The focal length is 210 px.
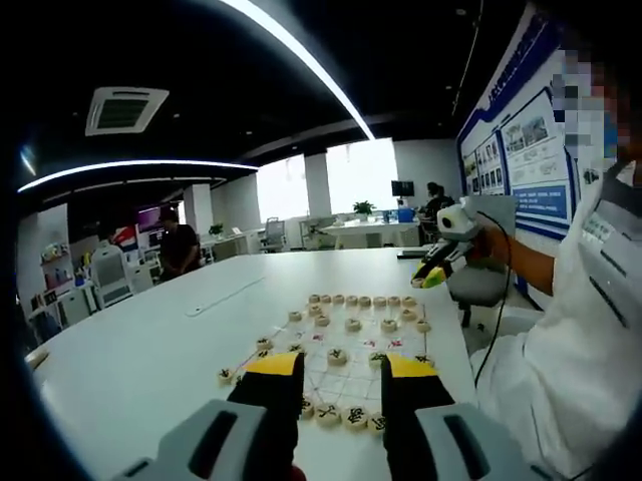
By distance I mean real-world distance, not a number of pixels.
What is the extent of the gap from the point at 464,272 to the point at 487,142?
2418 mm

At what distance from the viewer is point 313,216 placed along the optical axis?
5.179 meters

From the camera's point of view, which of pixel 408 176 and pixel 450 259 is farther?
pixel 408 176

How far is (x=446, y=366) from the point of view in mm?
219

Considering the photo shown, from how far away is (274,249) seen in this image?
14.135ft

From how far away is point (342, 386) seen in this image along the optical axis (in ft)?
0.723

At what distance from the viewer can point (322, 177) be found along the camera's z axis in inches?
193.07

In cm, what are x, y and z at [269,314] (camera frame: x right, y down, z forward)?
(-14.5, 12.0, 43.7)

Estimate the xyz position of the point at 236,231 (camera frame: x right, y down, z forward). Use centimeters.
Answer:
(-219.4, -59.5, 430.1)

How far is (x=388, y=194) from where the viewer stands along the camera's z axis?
4.461m

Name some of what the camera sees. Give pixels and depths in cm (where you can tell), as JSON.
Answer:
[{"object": "bench", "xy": [150, 352]}, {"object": "chessboard", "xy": [346, 346], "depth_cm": 30.3}]

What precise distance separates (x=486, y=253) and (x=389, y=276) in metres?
0.283

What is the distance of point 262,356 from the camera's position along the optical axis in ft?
0.903

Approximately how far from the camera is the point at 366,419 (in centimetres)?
16.0

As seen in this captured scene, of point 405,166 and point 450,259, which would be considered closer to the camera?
point 450,259

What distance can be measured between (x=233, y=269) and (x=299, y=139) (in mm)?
3981

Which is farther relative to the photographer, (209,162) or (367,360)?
(209,162)

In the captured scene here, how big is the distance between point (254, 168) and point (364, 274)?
5802 mm
